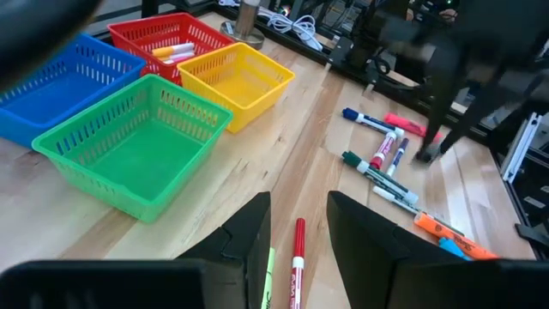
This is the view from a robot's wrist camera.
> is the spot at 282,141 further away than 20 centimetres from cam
yes
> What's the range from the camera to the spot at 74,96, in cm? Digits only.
33.5
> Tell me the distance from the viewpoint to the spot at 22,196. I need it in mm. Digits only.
242
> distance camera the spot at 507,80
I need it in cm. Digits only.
20.5
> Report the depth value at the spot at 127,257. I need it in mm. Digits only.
236
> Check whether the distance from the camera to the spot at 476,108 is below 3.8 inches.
no
